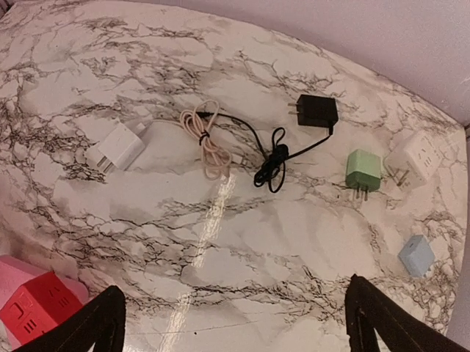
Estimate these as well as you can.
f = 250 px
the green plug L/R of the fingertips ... Right.
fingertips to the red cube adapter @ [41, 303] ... 7 inches.
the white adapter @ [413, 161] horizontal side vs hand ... Right.
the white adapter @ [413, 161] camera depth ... 10 inches.
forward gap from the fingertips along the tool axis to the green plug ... 8 inches.
